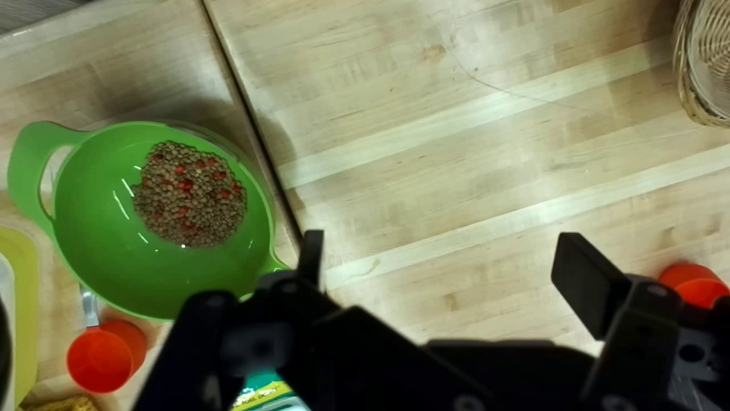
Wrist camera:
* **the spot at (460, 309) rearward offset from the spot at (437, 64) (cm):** 10.4
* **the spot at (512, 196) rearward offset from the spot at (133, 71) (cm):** 6.8
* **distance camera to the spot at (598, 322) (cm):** 13.2
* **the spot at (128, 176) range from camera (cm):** 40.8
